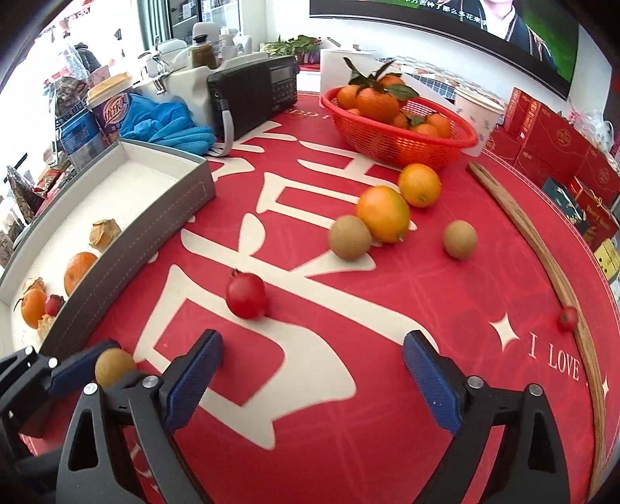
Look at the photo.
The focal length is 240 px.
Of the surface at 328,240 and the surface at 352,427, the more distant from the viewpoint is the surface at 328,240.
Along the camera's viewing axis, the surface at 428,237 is 15.5 cm out.
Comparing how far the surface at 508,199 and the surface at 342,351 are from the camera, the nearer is the surface at 342,351.
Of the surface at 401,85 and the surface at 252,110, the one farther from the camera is the surface at 252,110.
